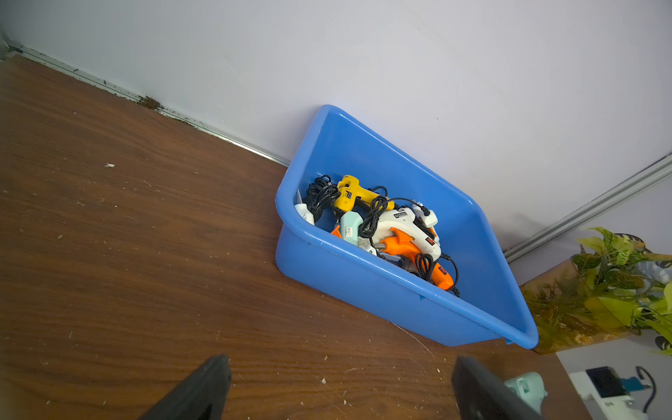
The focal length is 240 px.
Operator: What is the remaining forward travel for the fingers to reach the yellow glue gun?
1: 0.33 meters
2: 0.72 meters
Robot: 1
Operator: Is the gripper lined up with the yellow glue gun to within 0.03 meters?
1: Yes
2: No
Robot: 2
